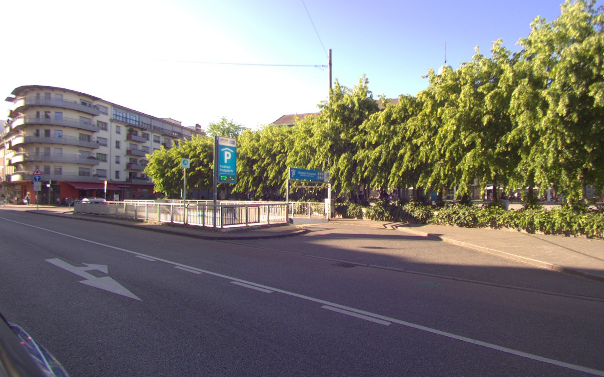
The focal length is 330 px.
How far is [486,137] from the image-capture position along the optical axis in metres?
13.0

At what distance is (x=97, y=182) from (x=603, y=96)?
210 ft

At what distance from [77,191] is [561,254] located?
63.6m

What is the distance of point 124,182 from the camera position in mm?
63375

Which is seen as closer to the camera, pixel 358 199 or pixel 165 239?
pixel 165 239

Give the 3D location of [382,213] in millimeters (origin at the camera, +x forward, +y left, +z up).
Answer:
(17961, -4406, -1307)

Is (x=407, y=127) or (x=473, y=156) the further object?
(x=407, y=127)

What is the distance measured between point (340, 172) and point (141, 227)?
429 inches

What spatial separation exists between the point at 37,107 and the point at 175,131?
1179 inches

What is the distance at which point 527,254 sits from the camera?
27.4 feet

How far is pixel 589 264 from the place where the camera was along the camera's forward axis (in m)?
7.13

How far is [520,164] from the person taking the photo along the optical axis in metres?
12.2

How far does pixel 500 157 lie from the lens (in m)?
12.8

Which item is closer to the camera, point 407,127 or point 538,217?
point 538,217

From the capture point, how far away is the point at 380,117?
17382 millimetres

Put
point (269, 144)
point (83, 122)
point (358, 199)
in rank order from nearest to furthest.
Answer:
point (358, 199), point (269, 144), point (83, 122)

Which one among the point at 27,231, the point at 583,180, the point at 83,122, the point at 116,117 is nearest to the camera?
the point at 583,180

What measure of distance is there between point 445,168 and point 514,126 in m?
3.08

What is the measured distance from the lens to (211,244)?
11.0 meters

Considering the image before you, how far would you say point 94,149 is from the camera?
55.6m

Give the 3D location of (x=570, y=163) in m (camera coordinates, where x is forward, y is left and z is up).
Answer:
(10.96, -8.92, 0.81)

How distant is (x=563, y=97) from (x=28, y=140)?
209 feet

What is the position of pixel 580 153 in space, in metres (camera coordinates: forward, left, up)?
(10.80, -9.11, 1.11)
